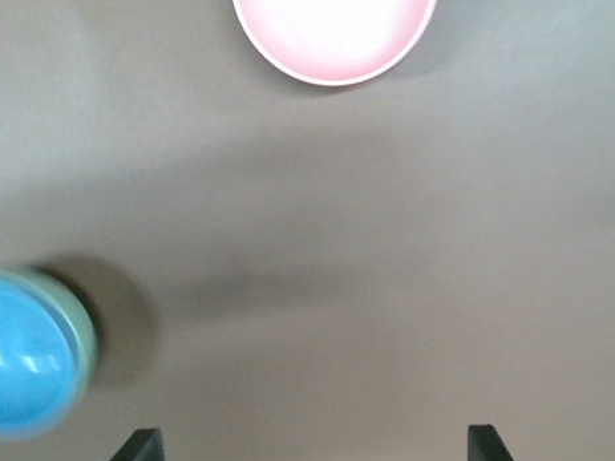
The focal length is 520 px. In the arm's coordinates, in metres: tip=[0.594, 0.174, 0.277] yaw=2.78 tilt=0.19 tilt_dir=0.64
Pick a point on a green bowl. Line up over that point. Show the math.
Green bowl: at (88, 335)
Spot straight below the gripper: (370, 228)
Offset right in the picture ~ -0.245 m
Offset up in the picture ~ -0.095 m
Picture right, in the arm's axes = (cos(yaw), sin(yaw)) = (cos(2.78), sin(2.78)) = (-0.935, 0.354)
Picture up, in the arm's axes = (-sin(yaw), cos(yaw)) = (-0.354, -0.935)
Move = offset right * picture right + offset up * picture up = -0.245 * (-0.935, 0.354) + (-0.095) * (-0.354, -0.935) = (0.263, 0.002) m
Target = tip + move = (0.594, 0.174) + (0.263, 0.002) = (0.857, 0.176) m
Distance to move = sqrt(0.263**2 + 0.002**2) = 0.263 m
Lined up to begin with (within 0.02 m)? 0.263 >= 0.02, so no
